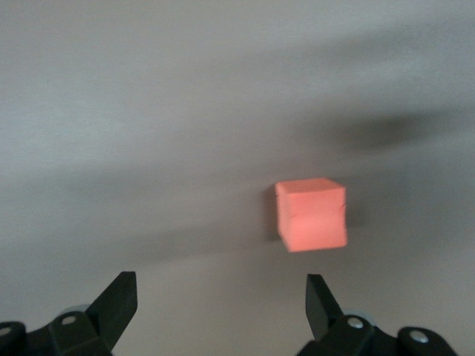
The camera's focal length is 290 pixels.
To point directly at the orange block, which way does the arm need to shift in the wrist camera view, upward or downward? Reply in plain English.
Head up to aim at the orange block.
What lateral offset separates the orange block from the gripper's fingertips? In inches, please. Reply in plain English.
It comes to 3.2 inches to the right.
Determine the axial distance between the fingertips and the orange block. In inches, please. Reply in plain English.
Roughly 4.8 inches ahead of the tips.
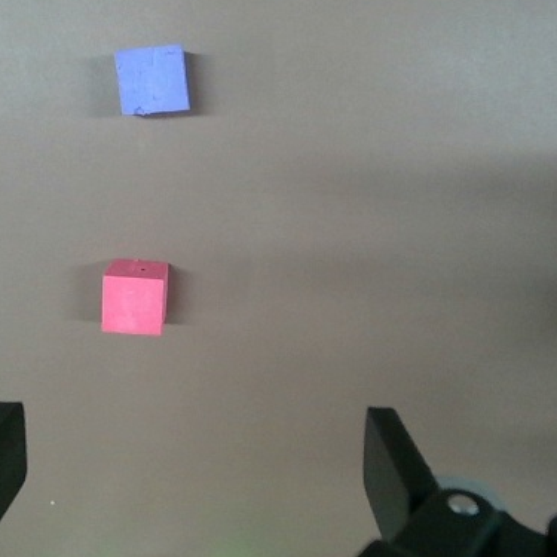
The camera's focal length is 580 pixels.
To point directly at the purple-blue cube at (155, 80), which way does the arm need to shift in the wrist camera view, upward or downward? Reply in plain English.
Head up to aim at the purple-blue cube at (155, 80).
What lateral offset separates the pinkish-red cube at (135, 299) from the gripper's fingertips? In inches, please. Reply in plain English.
It comes to 3.3 inches to the left.
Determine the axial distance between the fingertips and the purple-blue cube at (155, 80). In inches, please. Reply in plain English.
Roughly 15.0 inches ahead of the tips.
